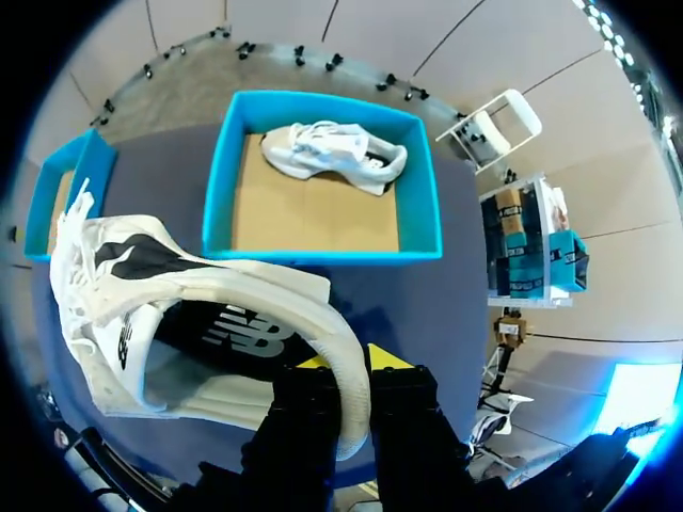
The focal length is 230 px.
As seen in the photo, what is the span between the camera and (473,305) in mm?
568

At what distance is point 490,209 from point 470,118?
836 millimetres

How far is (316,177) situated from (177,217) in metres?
0.311

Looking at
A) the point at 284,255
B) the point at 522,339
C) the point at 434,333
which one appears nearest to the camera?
the point at 284,255

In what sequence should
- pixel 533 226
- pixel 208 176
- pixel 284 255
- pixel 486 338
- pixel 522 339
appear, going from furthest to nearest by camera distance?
pixel 522 339
pixel 533 226
pixel 486 338
pixel 208 176
pixel 284 255

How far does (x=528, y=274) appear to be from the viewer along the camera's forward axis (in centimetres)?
108.7

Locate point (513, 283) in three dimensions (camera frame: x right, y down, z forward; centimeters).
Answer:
(100.8, 13.2, 118.2)

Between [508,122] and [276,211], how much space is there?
7.201 ft

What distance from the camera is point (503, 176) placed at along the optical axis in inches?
76.54

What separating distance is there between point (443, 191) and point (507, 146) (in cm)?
146.2

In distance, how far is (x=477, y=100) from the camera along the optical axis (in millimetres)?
1405

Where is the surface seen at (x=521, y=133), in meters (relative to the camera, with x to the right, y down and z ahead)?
(1.493, -1.166, 1.373)

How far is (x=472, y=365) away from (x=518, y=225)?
101.6 centimetres

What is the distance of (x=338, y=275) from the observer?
0.450 m

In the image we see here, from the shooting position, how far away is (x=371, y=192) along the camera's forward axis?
18.74 inches

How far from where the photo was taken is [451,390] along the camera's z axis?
1.728 ft

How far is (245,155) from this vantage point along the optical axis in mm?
397

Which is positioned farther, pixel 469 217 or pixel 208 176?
pixel 469 217

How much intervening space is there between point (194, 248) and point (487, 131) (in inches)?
73.23

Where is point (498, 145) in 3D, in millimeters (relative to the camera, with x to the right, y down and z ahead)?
(1097, -901, 1304)

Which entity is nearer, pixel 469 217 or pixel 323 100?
pixel 323 100

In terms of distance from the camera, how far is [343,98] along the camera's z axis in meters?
0.335

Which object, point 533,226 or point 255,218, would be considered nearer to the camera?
point 255,218
